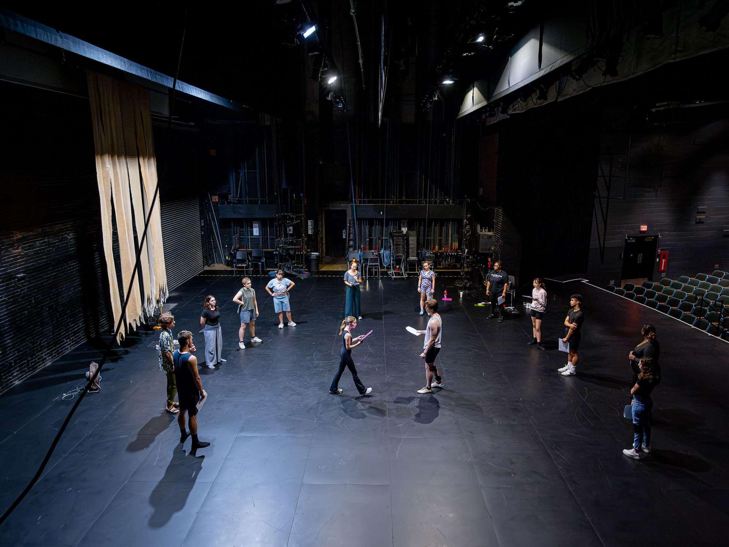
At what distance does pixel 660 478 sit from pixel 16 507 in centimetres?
815

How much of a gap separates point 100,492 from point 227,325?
19.6 feet

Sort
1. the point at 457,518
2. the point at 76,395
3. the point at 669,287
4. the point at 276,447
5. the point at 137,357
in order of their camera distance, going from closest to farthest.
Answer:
1. the point at 457,518
2. the point at 276,447
3. the point at 76,395
4. the point at 137,357
5. the point at 669,287

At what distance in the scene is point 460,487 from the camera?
5645 mm

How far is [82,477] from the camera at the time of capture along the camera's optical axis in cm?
585

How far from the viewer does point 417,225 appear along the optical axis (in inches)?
743

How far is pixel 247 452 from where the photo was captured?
6.31m

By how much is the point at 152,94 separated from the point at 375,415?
36.2ft

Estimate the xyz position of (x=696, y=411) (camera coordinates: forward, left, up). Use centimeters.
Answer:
(729, -552, -229)

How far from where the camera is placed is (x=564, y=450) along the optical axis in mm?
6363

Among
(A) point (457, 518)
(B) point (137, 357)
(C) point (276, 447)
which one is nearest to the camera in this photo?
(A) point (457, 518)

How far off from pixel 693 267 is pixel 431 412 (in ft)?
45.9

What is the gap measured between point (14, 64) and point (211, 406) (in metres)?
6.93

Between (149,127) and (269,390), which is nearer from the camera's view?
(269,390)

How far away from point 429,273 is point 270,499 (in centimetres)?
745

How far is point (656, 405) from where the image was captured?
24.6ft

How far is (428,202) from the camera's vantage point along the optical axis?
61.5 ft

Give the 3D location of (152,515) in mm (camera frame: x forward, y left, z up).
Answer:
(5203, 2520, -2875)

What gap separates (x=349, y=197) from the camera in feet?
63.2

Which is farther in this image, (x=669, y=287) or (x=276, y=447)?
(x=669, y=287)

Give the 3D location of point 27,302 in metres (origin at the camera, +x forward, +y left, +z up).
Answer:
(8.59, 6.62, -0.56)

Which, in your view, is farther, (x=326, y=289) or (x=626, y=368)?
(x=326, y=289)

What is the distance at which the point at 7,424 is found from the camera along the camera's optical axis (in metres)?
7.03
